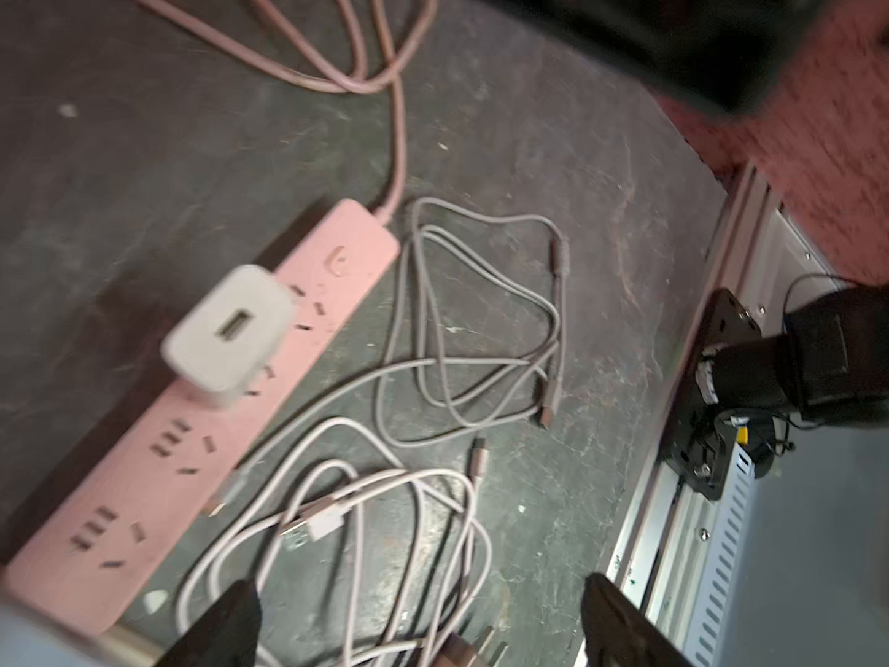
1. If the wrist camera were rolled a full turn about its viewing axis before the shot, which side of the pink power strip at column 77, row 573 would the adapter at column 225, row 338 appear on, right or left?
right
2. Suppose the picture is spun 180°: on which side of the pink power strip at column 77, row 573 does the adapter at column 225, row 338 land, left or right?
left
